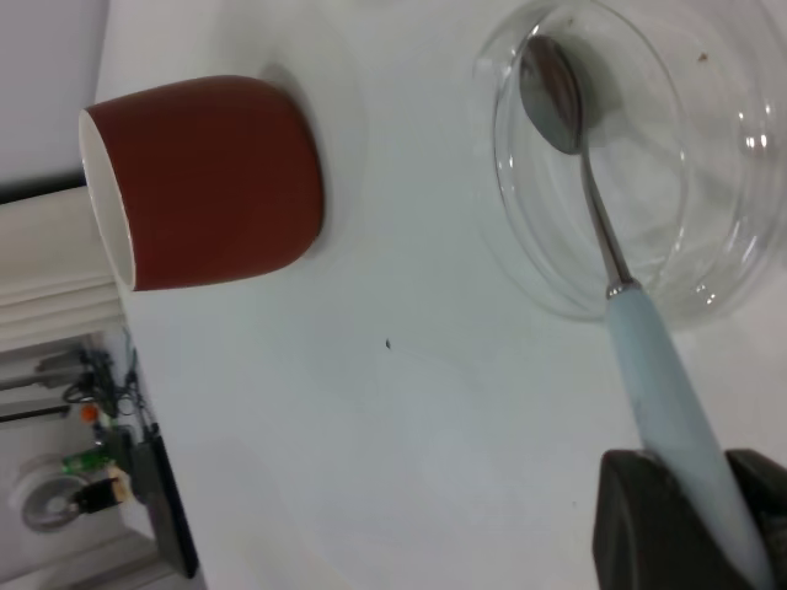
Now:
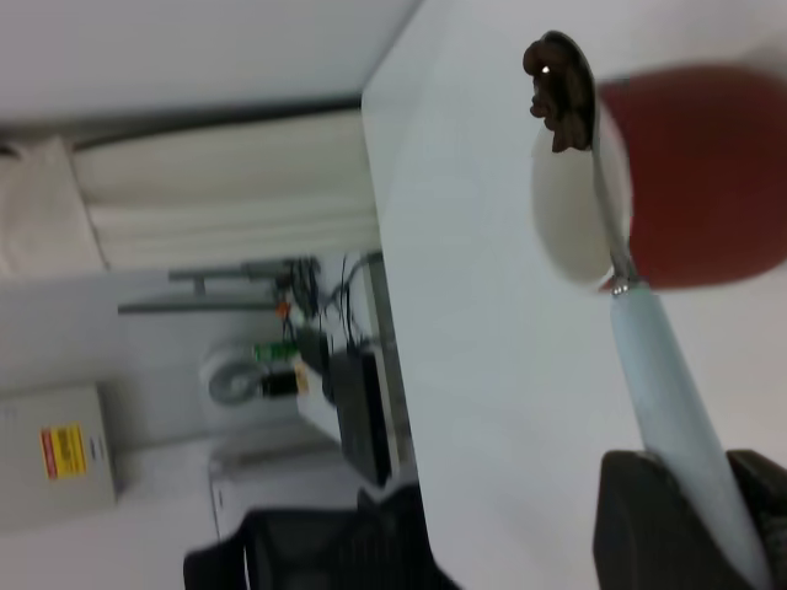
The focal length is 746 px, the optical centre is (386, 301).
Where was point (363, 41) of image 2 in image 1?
[60, 117]
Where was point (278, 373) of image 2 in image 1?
[94, 484]
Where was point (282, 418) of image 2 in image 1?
[110, 536]
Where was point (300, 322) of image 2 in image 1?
[107, 425]
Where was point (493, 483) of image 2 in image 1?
[233, 524]
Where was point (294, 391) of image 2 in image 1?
[114, 502]
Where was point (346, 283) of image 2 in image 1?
[132, 369]
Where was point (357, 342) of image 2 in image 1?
[150, 428]
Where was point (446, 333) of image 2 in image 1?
[178, 386]
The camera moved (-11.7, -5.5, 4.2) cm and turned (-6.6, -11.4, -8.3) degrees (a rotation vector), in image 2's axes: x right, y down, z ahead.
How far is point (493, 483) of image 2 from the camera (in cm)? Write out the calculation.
In image 1: (233, 524)
Lens distortion: small
With the camera's turn undone = (233, 524) rotated by (6.6, 11.4, 8.3) degrees = (362, 417)
Disparity in x = 362 - 493 = -131 px
Pixels from centre = 362 - 386 = -24 px
Depth = (focal length * move right - pixels from centre * move ahead) / disparity = (746 * (-11.7) - (-24) * 4.2) / (-131) = (-8728.2 - (-100.8)) / (-131) = -8627.4 / (-131) = 65.9 cm
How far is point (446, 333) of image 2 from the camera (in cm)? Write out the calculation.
In image 1: (178, 386)
Lens distortion: small
With the camera's turn undone = (178, 386) rotated by (6.6, 11.4, 8.3) degrees = (328, 279)
Disparity in x = 328 - 446 = -118 px
Pixels from centre = 328 - 386 = -58 px
Depth = (focal length * move right - pixels from centre * move ahead) / disparity = (746 * (-11.7) - (-58) * 4.2) / (-118) = (-8728.2 - (-243.6)) / (-118) = -8484.6 / (-118) = 71.9 cm
